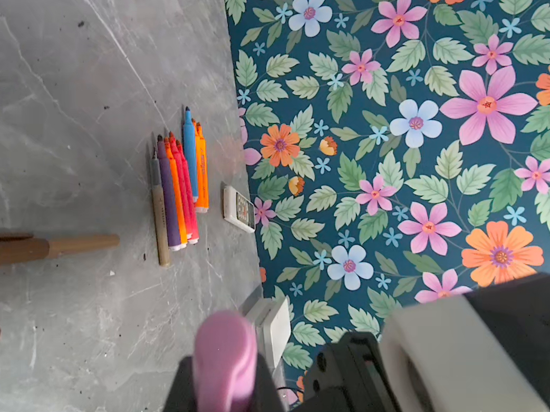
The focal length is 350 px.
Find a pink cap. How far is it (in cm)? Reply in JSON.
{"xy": [226, 368], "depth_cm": 7.0}
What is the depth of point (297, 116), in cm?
76.6
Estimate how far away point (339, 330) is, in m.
0.746
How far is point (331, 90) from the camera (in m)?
0.741
